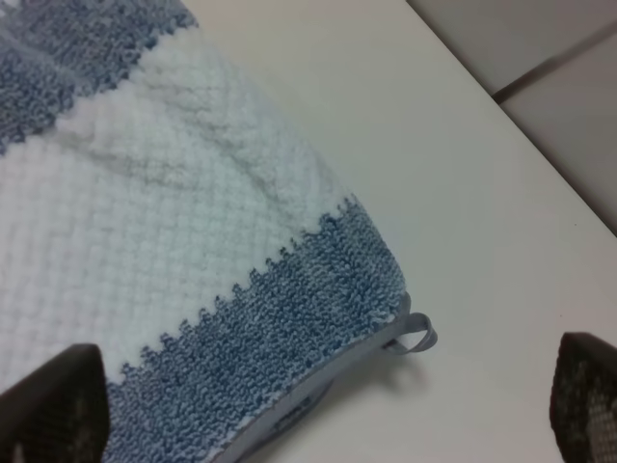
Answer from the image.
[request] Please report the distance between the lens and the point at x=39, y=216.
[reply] I'd say 22.3 centimeters.
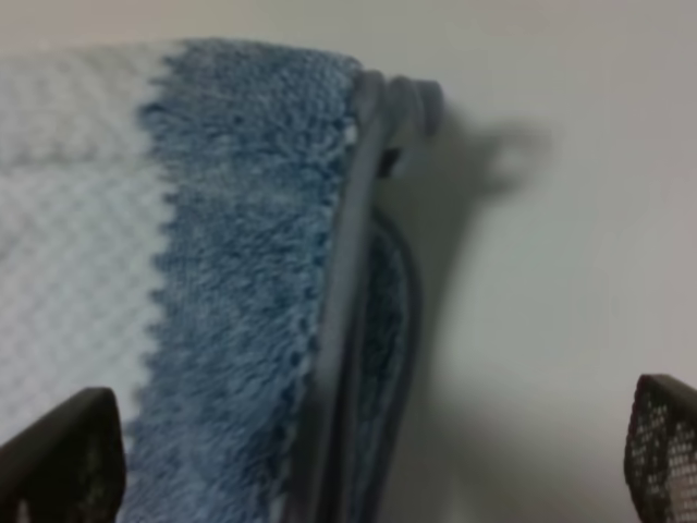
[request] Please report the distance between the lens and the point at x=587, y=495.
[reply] I'd say 17.3 centimeters.
